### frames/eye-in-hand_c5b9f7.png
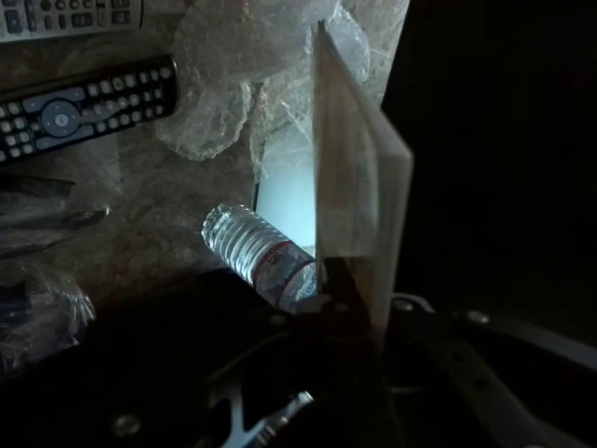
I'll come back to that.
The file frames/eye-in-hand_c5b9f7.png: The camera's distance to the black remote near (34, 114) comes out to 11.6 inches.
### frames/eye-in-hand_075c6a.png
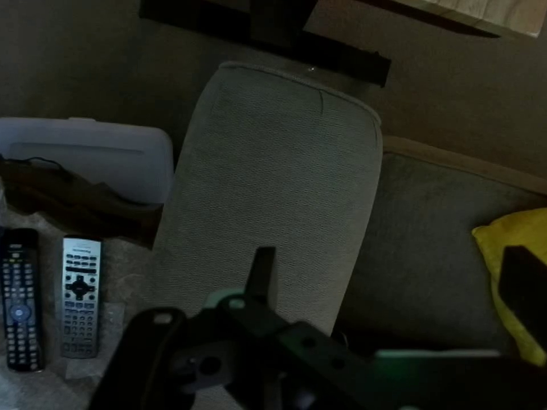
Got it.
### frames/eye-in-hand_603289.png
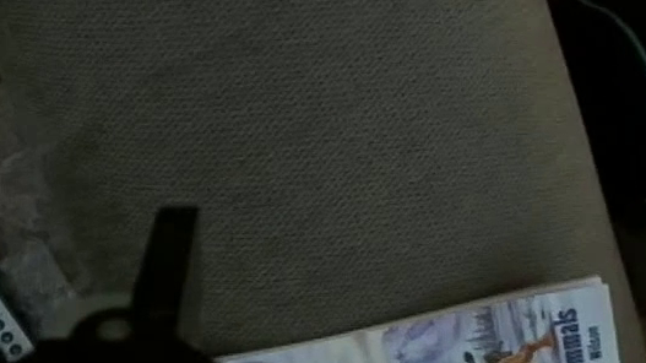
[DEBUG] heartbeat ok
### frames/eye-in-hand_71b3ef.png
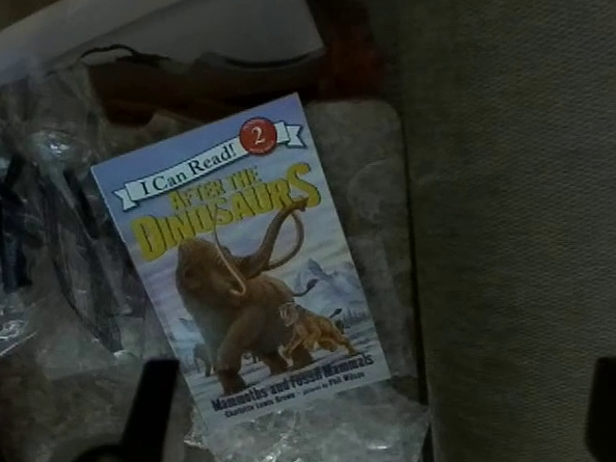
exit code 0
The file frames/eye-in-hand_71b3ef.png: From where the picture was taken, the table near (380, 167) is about 21.8 inches away.
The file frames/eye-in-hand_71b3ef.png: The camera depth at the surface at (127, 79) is 27.1 inches.
